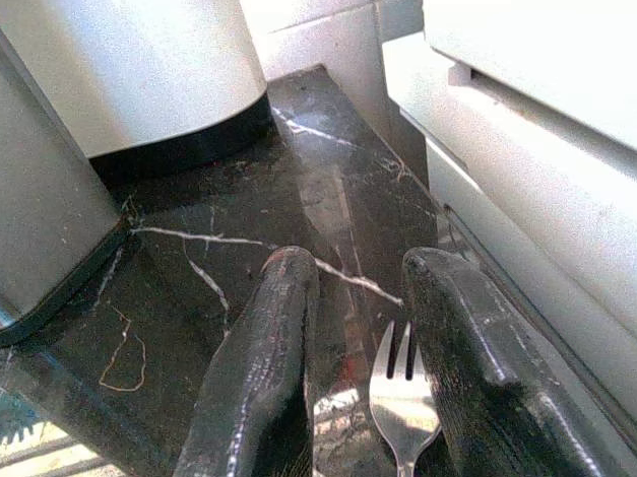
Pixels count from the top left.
In this image, the depth of the surface at (498, 451) is roughly 6 cm.
The z-distance from the camera to the surface at (76, 96) is 29 cm.
From the viewpoint of this photo, the surface at (545, 278) is 22 cm away.
From the lens, the surface at (492, 427) is about 6 cm away.
Measured from the camera, the closer of the surface at (235, 31) and the surface at (604, 84) is the surface at (604, 84).
The 3D distance between the surface at (492, 427) and the surface at (604, 84) comes to 15 cm.
As the crow flies, the surface at (498, 451) to the surface at (235, 31) is 33 cm.
The distance between the lens and the surface at (599, 15) is 15 cm.
